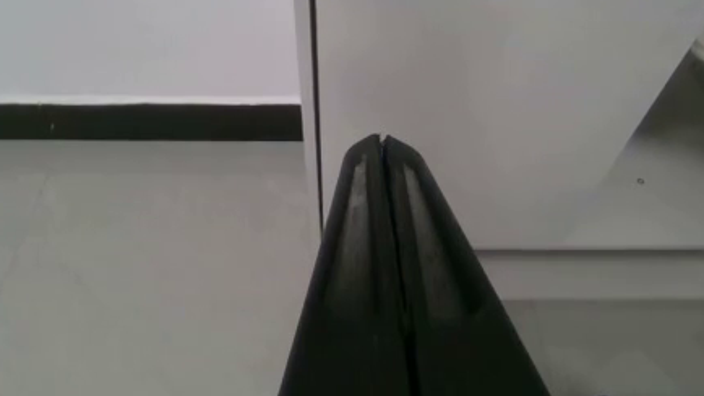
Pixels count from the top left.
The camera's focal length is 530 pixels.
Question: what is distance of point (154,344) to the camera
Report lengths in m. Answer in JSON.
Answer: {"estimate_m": 0.568}

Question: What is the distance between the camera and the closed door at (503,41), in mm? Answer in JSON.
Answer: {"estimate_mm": 303}

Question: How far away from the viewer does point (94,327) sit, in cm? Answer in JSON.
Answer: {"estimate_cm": 57.6}

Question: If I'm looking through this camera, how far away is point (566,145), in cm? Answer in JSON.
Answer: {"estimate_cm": 38.1}

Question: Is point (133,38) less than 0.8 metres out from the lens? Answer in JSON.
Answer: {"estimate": true}

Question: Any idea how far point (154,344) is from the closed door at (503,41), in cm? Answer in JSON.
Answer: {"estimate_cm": 47.4}

